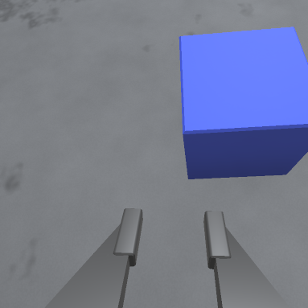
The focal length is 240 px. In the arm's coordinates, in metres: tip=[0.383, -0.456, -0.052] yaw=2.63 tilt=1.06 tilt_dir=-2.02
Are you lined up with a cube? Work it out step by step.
Cube: at (248, 104)
Going straight down, the gripper lands at: (179, 227)
Error right in the image ~ 0.030 m
Error up in the image ~ 0.037 m
Image right, in the arm's axes = (cos(yaw), sin(yaw)) = (cos(2.63), sin(2.63)) = (-0.872, 0.490)
Image up, in the arm's axes = (-sin(yaw), cos(yaw)) = (-0.490, -0.872)
Move = error right * image right + error up * image up = 0.030 * (-0.872, 0.490) + 0.037 * (-0.490, -0.872) = (-0.044, -0.018) m
New position = tip + move = (0.383, -0.456) + (-0.044, -0.018) = (0.339, -0.474) m
Length of the move = sqrt((-0.044)**2 + (-0.018)**2) = 0.048 m
Lined up (within 0.02 m)? 0.048 >= 0.02, so no
